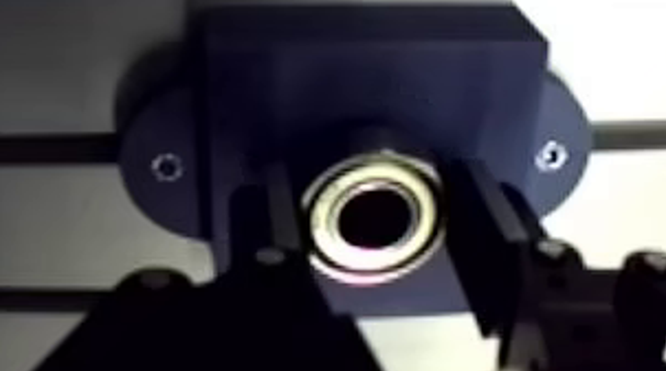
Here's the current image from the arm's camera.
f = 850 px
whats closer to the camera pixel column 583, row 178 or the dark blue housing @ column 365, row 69 dark blue housing @ column 365, row 69
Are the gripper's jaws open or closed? Open, around the ring
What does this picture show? A robot gripper's dark jaws are on either side of a shiny metal ring at a dark blue block with rounded, bolted flanges.
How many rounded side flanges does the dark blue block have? Two
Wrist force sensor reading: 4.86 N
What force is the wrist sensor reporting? The wrist sensor is reporting a force of 4.86 N.
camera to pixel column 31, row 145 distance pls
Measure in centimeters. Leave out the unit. 21.1
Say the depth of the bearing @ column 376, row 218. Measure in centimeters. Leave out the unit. 18.6
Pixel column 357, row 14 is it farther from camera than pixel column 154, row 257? no
